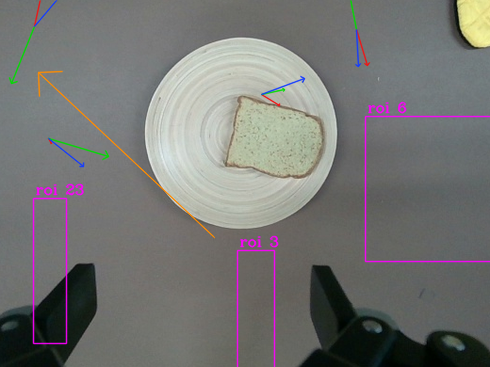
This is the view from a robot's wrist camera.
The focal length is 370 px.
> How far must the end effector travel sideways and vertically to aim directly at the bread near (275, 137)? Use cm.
right by 8.8, up by 4.3
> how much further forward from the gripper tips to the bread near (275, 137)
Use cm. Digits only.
42.2
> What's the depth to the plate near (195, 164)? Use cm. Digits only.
60.8
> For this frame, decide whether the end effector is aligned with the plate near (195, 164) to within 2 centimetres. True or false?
False.
